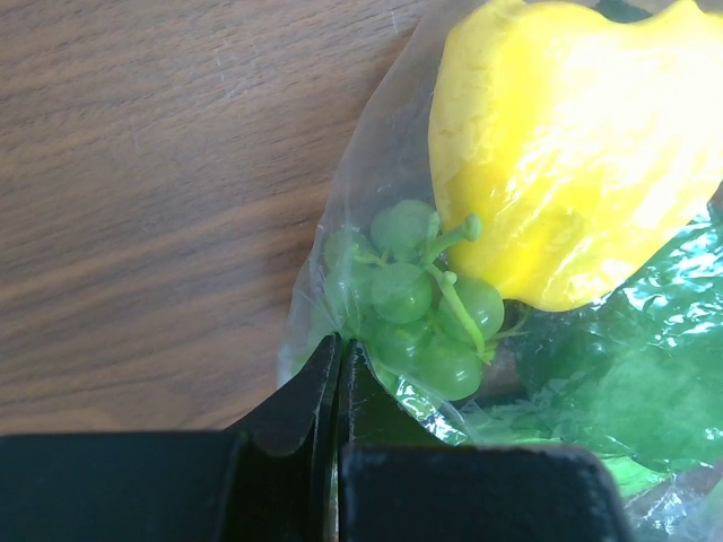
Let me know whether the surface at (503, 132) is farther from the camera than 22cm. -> No
